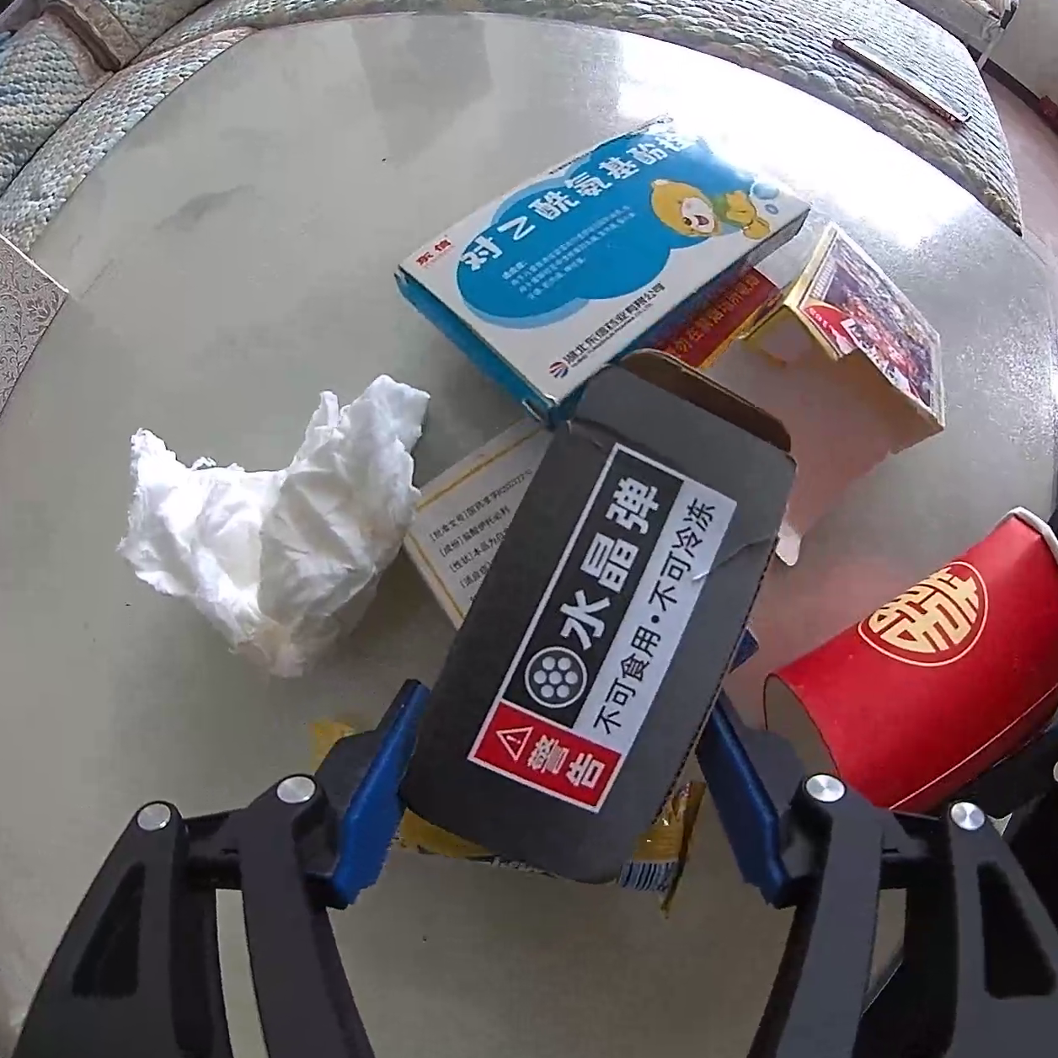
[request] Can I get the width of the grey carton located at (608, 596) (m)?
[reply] 0.048
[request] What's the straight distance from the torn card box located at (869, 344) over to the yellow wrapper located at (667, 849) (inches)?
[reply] 5.4
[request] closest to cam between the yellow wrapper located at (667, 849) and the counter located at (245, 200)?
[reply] yellow wrapper
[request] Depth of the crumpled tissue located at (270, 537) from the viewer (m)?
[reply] 0.103
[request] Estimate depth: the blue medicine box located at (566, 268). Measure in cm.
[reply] 11.2
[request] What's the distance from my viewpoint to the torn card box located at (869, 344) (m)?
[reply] 0.106
